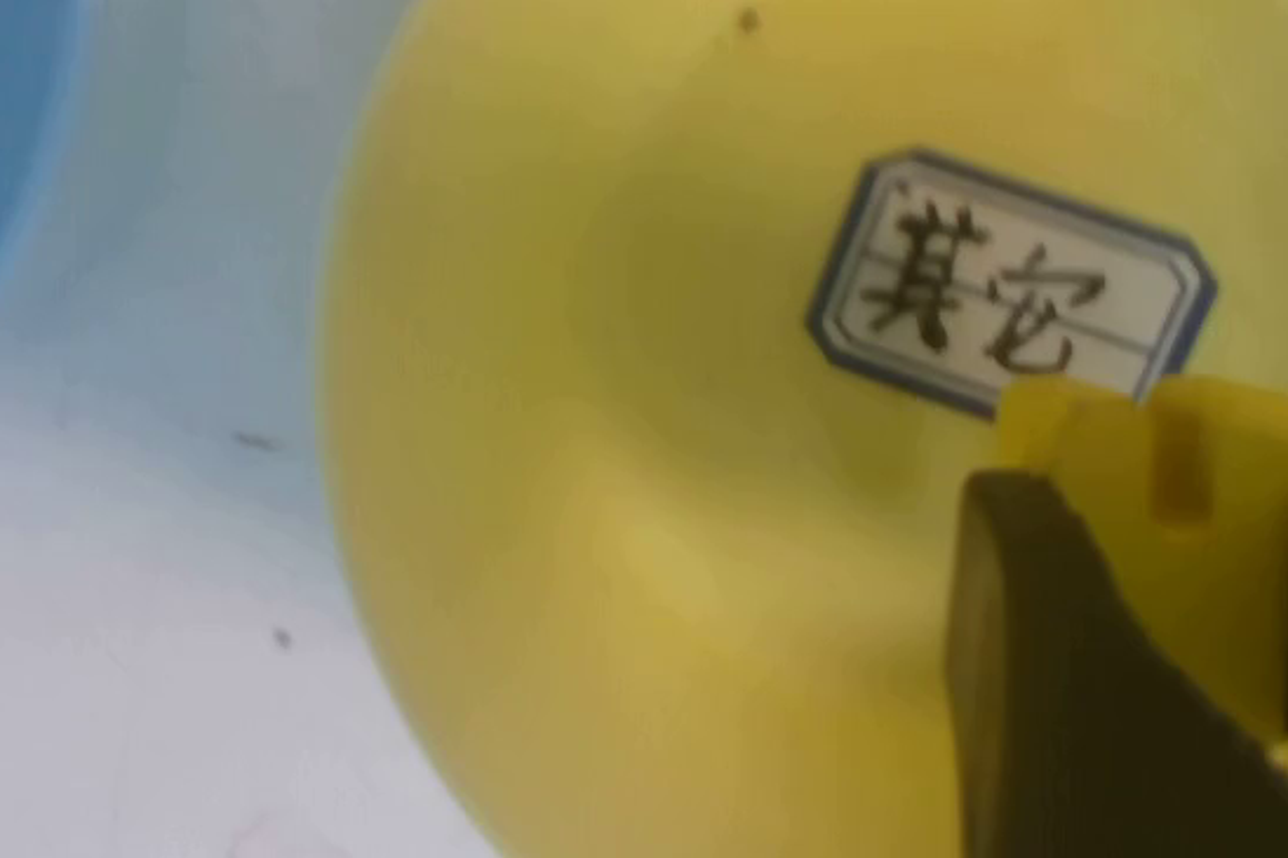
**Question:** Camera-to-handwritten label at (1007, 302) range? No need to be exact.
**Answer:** 15 cm

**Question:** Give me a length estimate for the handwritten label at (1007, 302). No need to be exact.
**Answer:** 4 cm

